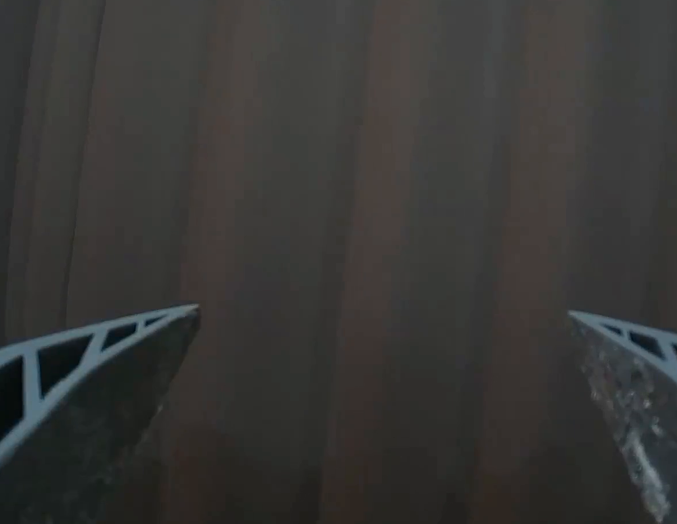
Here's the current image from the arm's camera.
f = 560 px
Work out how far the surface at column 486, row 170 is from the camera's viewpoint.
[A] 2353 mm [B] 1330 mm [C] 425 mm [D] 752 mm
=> D
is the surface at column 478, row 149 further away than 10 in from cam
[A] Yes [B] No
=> A
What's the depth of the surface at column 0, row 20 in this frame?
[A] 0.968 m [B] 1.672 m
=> A
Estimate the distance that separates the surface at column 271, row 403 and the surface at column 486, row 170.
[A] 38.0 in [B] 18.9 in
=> B
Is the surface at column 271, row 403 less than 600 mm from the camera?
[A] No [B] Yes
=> A
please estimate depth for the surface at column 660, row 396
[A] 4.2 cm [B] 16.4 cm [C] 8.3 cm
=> C
